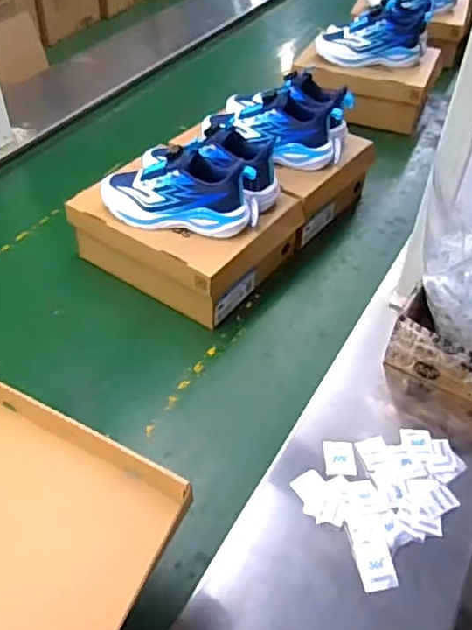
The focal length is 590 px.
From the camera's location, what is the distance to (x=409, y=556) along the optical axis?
0.639m

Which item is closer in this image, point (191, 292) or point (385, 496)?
point (385, 496)

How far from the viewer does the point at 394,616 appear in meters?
0.603

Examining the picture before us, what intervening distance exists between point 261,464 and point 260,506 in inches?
3.01

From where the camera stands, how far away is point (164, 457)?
2.463ft

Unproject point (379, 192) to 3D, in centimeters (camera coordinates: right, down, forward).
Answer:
(28.8, -25.0, 119.0)

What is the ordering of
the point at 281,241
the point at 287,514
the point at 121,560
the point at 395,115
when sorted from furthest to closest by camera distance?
the point at 395,115
the point at 281,241
the point at 287,514
the point at 121,560

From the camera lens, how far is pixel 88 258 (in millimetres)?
985

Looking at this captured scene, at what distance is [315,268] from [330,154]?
0.198 metres

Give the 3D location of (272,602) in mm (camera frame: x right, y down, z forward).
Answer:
(35, 289, 603)

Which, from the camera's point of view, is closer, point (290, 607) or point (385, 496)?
point (290, 607)

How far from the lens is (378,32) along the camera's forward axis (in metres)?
1.280

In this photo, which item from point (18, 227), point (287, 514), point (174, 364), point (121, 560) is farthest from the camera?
point (18, 227)

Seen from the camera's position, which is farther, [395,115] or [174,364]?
[395,115]

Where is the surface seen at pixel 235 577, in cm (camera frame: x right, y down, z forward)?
(-0.2, 27.3, 62.1)

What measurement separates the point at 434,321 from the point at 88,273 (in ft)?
1.820

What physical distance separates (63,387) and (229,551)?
32.4 centimetres

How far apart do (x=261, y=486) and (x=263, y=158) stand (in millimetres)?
472

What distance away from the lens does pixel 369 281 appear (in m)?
0.974

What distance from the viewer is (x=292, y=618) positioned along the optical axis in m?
0.594

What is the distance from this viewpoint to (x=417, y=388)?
0.821 metres

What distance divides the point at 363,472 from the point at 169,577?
9.89 inches

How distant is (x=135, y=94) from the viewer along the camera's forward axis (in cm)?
151.3
